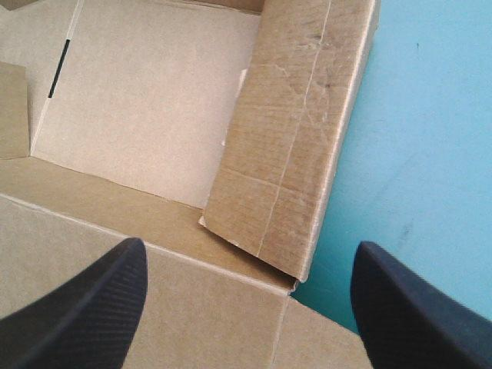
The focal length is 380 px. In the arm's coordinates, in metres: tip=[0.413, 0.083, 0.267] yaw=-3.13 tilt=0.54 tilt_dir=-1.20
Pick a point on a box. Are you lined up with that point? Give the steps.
Box: at (131, 115)
Going straight down, the gripper lands at: (277, 249)
Offset right in the picture ≈ -0.147 m
Offset up in the picture ≈ 0.107 m
Picture right, in the arm's axes = (cos(yaw), sin(yaw)) = (cos(-3.13), sin(-3.13)) = (-1.000, -0.012)
Picture up, in the arm's axes = (-sin(yaw), cos(yaw)) = (0.012, -1.000)
Move = offset right × picture right + offset up × picture up = -0.147 × (-1.000, -0.012) + 0.107 × (0.012, -1.000) = (0.148, -0.105) m
Target = tip + move = (0.413, 0.083) + (0.148, -0.105) = (0.561, -0.022) m
Length of the move = √(0.148² + (-0.105)²) = 0.181 m
Lined up (within 0.02 m)? 0.181 ≥ 0.02, so no
